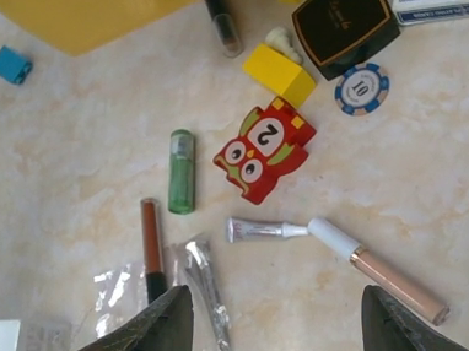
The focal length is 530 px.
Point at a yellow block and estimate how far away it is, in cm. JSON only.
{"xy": [270, 68], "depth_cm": 38.9}
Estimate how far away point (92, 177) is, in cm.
49.0
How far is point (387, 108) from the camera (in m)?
0.36
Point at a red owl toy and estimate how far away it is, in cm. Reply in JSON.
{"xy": [263, 154], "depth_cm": 37.8}
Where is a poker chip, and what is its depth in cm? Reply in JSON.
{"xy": [361, 90], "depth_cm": 37.1}
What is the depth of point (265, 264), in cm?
37.2
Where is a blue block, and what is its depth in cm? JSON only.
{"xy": [10, 65], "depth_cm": 57.9}
